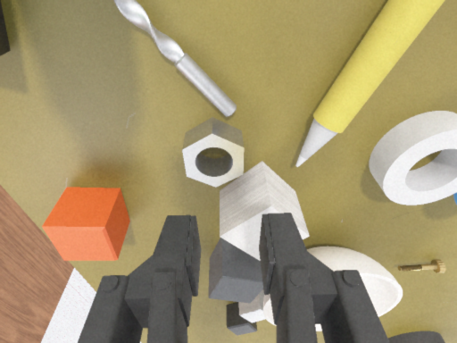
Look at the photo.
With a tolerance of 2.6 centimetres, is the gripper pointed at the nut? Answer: yep
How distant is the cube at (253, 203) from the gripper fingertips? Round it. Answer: 5 centimetres
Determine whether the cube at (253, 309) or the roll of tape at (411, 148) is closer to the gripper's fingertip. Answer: the roll of tape
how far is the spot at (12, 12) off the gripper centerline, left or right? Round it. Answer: left: 9 centimetres
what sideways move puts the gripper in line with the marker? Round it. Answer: right: 6 centimetres
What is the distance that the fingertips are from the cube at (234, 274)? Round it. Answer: 10 centimetres
